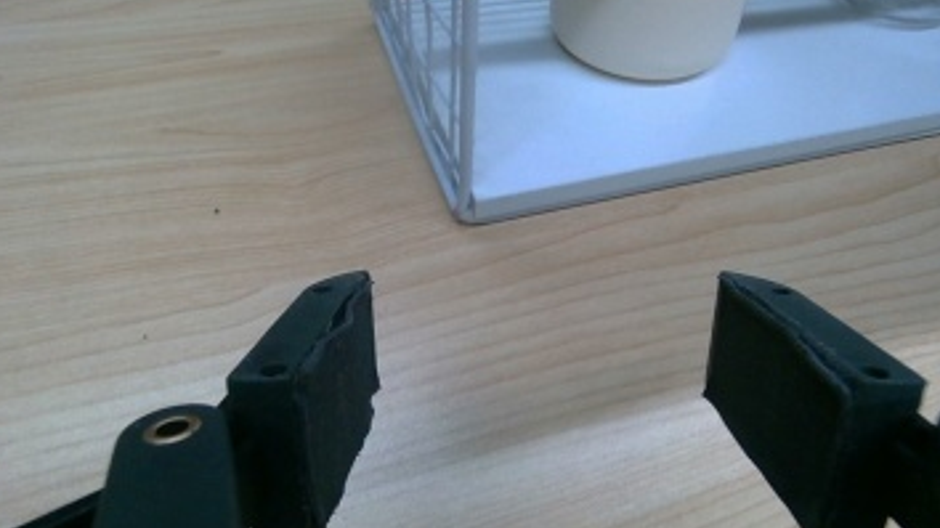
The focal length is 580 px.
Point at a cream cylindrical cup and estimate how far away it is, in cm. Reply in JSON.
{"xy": [649, 14], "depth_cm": 22.9}
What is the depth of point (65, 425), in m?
0.157
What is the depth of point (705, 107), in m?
0.243
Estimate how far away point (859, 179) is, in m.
0.244
